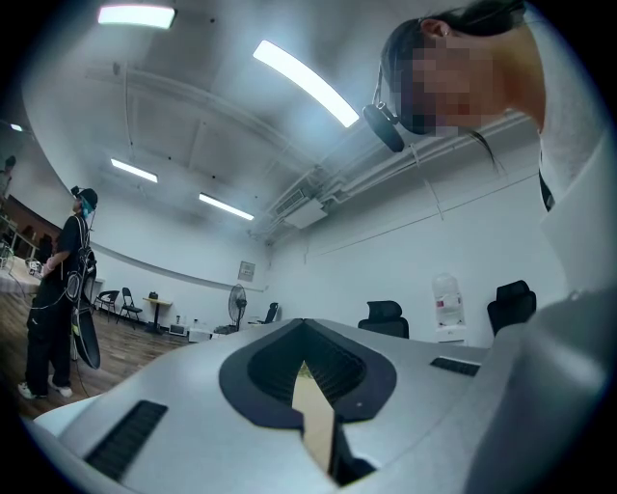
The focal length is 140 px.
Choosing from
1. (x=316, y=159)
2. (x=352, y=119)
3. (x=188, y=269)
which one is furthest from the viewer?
(x=188, y=269)

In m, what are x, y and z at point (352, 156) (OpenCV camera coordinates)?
(0.838, -1.687, 2.396)

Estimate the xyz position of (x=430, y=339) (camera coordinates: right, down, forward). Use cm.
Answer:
(142.7, 107.4, 121.1)

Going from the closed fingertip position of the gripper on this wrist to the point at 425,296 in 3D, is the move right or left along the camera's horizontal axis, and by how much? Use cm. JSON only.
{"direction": "right", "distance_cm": 141.8}

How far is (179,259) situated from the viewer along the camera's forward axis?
3.133 m

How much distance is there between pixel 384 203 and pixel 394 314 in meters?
1.829

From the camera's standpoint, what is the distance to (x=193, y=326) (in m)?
2.980

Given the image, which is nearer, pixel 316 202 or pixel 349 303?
pixel 349 303

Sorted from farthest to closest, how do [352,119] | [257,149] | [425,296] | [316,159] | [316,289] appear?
[316,289], [316,159], [257,149], [425,296], [352,119]

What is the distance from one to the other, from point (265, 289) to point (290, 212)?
9.072 feet

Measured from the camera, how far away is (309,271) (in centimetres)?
318.2

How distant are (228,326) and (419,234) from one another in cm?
475.6

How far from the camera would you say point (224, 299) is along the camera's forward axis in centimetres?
376.0

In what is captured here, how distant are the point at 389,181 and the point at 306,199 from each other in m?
1.554

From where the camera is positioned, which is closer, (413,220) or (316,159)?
(413,220)

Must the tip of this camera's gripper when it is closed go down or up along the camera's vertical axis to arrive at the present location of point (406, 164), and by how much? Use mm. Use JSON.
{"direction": "up", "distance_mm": 1160}

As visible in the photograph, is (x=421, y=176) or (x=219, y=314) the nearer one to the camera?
(x=421, y=176)

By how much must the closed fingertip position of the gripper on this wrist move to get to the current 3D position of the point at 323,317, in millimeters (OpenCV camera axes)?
(285, 1257, 2395)

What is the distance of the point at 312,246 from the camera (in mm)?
3361

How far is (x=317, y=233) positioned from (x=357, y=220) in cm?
105.4

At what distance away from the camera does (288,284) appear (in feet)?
11.996

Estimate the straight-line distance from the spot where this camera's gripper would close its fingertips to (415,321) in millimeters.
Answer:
2039

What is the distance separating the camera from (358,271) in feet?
7.452

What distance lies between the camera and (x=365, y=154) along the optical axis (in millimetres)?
1946

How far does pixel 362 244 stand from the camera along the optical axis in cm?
236.3

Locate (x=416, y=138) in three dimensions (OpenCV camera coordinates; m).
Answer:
(1.874, -1.861, 1.784)

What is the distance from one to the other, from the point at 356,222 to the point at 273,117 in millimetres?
2268
